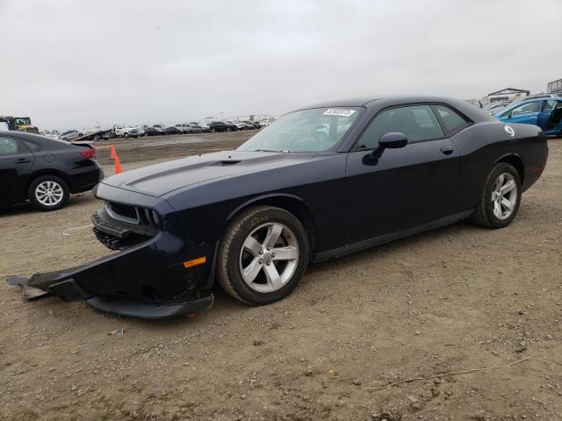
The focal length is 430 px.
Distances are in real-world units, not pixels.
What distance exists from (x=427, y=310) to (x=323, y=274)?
977 millimetres

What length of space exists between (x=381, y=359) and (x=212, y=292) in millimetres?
1442

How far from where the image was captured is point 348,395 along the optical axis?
2.13 meters

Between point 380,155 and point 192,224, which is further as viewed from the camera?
point 380,155

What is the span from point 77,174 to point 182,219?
5.56 metres

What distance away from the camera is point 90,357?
261 cm

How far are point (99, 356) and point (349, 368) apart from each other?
4.86 ft

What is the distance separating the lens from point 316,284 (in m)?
3.46

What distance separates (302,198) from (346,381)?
4.47ft

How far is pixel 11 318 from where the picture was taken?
3.16 meters

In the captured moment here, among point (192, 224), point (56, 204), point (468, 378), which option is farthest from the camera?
point (56, 204)

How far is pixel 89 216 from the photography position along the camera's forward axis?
21.5ft

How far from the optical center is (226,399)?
2154 millimetres

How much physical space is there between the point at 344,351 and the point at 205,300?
3.05 ft

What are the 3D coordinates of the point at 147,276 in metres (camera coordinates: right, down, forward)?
(-0.82, 0.41, 2.69)

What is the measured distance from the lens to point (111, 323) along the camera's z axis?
9.84ft

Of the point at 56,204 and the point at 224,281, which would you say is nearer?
the point at 224,281

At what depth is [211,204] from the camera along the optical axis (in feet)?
9.18

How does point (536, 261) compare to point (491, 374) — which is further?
point (536, 261)

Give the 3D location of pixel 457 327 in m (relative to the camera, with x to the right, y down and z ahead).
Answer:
(1.10, 0.73, 2.70)

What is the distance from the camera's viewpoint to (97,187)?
3.53 m

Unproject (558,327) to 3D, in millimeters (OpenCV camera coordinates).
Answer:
(1680, 711, 2637)

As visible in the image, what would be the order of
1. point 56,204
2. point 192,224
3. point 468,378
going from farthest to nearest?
point 56,204 → point 192,224 → point 468,378
